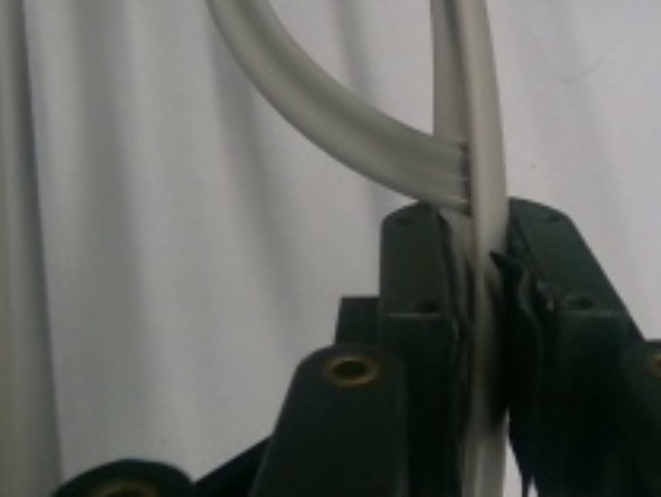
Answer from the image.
The camera sees the spot at (x=172, y=302) at a depth of 16.4 cm.
From the lens, the spot at (x=26, y=68) is about 16.2 cm away.
Seen from the camera, the spot at (x=289, y=90) lies at a depth of 9.1 cm.
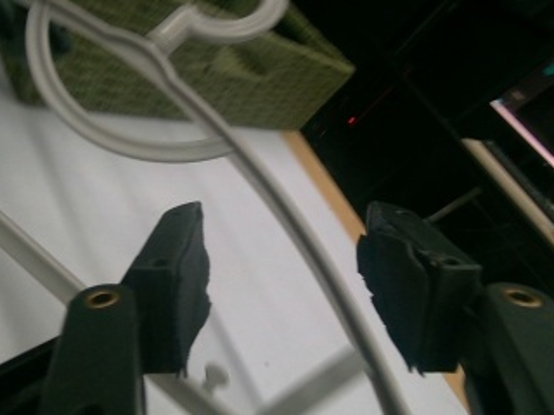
The camera sees the spot at (x=352, y=291) at a depth of 41.6 cm.
From the lens, the spot at (x=433, y=294) is about 7.2 cm away.
Seen from the camera, the spot at (x=262, y=227) lies at a depth of 37.9 cm.
